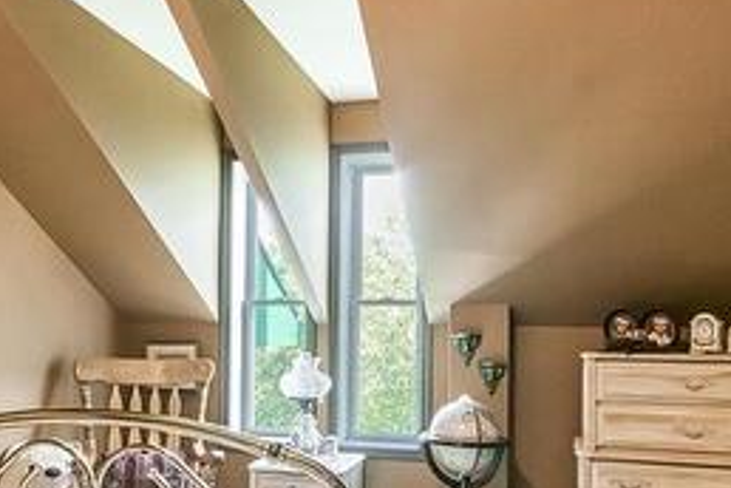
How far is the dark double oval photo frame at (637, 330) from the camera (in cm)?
334.8
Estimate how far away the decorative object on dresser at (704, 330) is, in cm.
315.8
